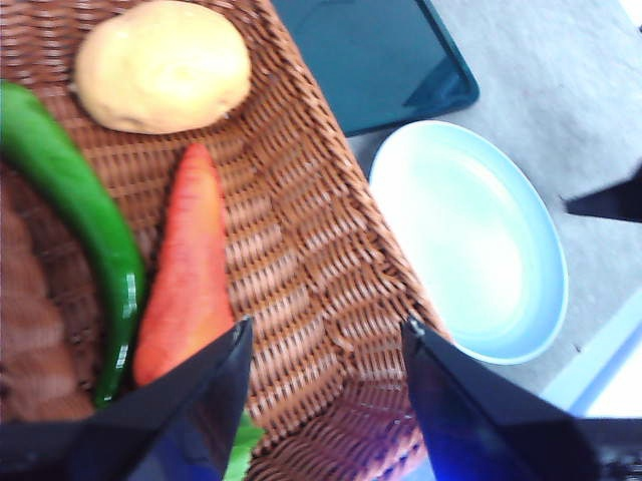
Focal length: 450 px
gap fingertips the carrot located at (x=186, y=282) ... 107 mm
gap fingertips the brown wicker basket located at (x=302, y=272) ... 149 mm
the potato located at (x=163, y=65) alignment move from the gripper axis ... 80 mm to the left, 74 mm up
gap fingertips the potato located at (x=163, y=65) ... 164 mm
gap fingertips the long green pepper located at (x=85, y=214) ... 138 mm
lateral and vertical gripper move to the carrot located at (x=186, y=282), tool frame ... 67 mm to the left, 22 mm down
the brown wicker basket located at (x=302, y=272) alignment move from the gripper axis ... 16 mm to the left, 44 mm down
